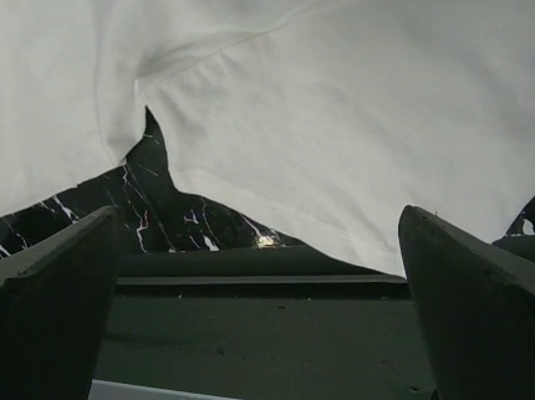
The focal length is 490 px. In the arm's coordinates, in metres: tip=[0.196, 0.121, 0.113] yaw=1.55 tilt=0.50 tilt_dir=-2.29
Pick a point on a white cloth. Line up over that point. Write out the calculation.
White cloth: pixel (362, 35)
Going straight down, the gripper lands at: (346, 89)
Gap right in the picture ~ 0.005 m
Gap up in the picture ~ 0.027 m
Picture right, in the arm's axes = (cos(yaw), sin(yaw)) = (cos(1.55), sin(1.55)) = (0.021, 1.000)
Picture up, in the arm's axes = (-sin(yaw), cos(yaw)) = (-1.000, 0.021)
Move = gap right * picture right + gap up * picture up = 0.005 * (0.021, 1.000) + 0.027 * (-1.000, 0.021) = (-0.027, 0.006) m
Target = tip + move = (0.196, 0.121) + (-0.027, 0.006) = (0.169, 0.127) m
Length of the move = sqrt((-0.027)**2 + 0.006**2) = 0.028 m
Lined up already (within 0.02 m)? 0.028 >= 0.02, so no
